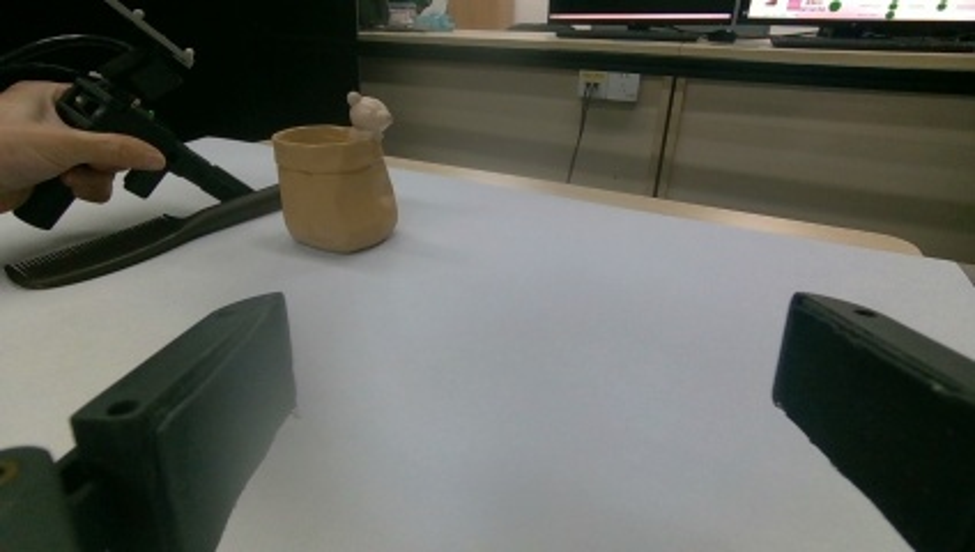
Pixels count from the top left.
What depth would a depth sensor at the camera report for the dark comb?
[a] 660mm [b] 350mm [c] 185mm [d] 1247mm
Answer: b
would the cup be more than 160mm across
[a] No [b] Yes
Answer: a
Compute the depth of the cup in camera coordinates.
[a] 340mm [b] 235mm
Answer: a
